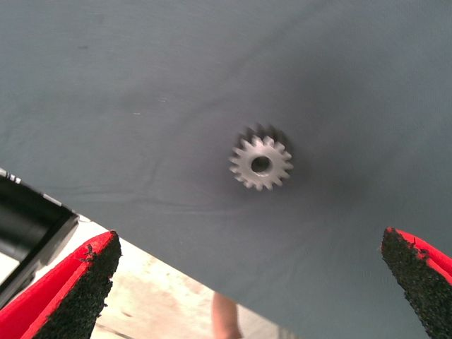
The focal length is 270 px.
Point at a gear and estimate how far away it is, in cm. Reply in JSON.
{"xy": [261, 158], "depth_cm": 19.5}
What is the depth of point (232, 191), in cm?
23.0
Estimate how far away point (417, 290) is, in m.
0.079
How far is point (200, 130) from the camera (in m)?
0.203
